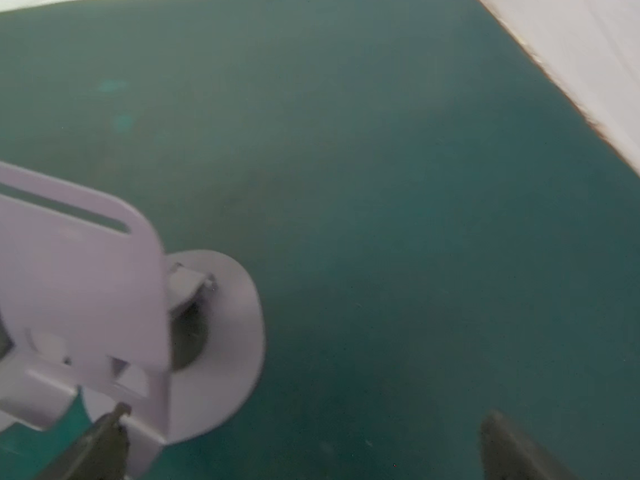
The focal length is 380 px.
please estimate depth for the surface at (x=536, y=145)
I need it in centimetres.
Approximately 23.3 centimetres.
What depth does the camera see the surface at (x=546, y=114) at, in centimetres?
Approximately 24.7 centimetres.
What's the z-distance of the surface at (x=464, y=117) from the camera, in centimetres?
Approximately 24.6 centimetres.
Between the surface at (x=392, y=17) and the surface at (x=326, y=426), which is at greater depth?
The surface at (x=392, y=17).
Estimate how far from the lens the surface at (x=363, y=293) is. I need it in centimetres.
Approximately 18.5 centimetres.
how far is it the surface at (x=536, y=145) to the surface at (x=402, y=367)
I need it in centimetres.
Approximately 15.6 centimetres.
